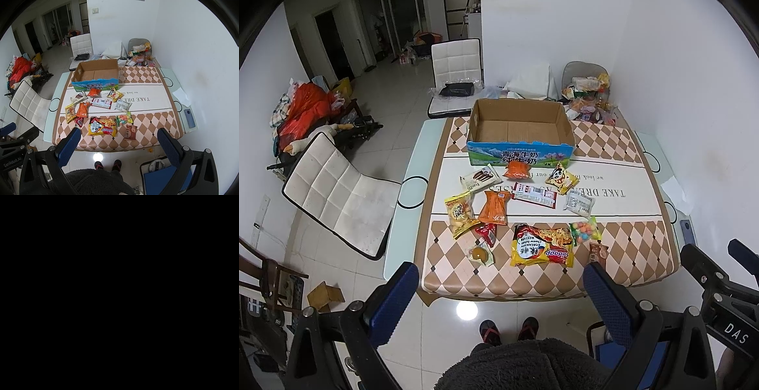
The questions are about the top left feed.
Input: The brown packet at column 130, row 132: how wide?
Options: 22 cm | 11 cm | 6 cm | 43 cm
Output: 6 cm
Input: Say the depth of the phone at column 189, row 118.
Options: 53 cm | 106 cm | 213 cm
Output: 53 cm
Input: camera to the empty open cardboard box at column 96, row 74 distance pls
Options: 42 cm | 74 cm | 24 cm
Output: 74 cm
